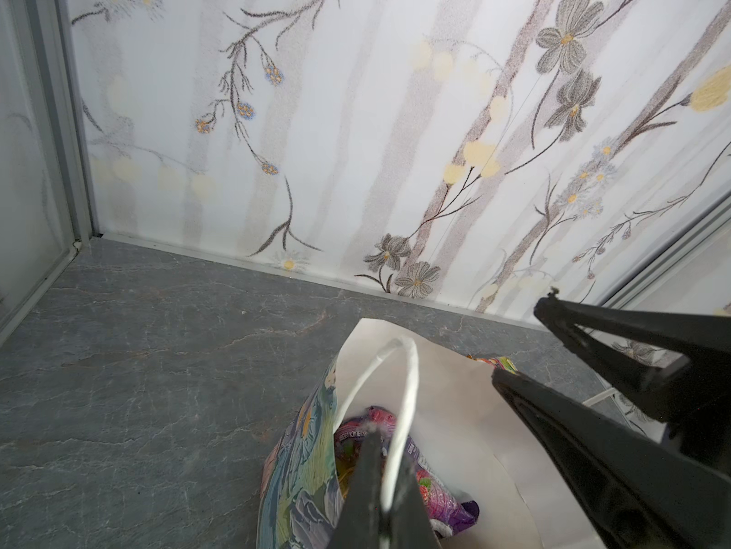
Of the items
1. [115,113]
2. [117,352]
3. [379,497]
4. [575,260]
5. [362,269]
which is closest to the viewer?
[379,497]

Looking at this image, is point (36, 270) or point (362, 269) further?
point (362, 269)

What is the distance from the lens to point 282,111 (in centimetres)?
45.1

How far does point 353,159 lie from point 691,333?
46.9 centimetres

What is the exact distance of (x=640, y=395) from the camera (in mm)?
142

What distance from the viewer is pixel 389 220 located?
1.945 ft

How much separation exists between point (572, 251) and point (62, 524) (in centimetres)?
91.0

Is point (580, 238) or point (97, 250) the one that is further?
point (580, 238)

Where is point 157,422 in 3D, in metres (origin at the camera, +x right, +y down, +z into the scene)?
(-0.232, 0.155, 0.363)

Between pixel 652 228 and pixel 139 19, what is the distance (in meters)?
1.023

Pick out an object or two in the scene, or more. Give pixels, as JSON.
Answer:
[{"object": "purple pouch", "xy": [426, 479]}]

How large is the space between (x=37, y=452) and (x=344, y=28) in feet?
1.778

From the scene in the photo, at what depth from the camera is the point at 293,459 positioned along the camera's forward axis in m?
0.183

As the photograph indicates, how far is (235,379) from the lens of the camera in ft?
1.398

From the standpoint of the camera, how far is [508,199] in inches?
23.51

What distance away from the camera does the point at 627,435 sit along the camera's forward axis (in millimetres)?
99

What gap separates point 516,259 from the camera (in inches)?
27.69

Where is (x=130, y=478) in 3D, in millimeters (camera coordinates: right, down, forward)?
(-232, 189, 323)
